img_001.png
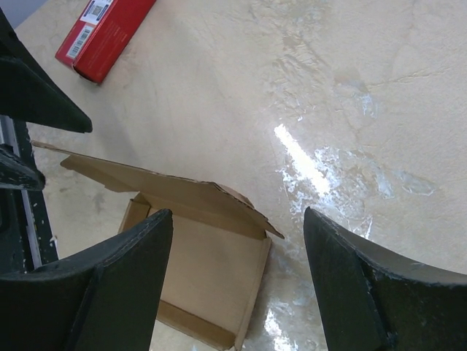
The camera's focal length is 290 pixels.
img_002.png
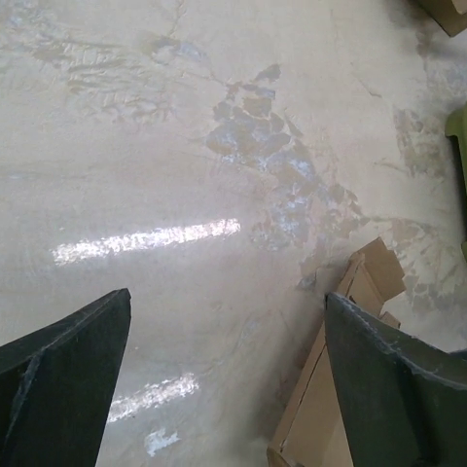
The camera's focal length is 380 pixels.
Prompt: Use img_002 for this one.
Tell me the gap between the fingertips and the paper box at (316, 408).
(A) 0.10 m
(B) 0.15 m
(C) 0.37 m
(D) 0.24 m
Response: (B)

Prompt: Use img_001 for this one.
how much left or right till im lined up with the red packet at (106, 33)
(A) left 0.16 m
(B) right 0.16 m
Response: (A)

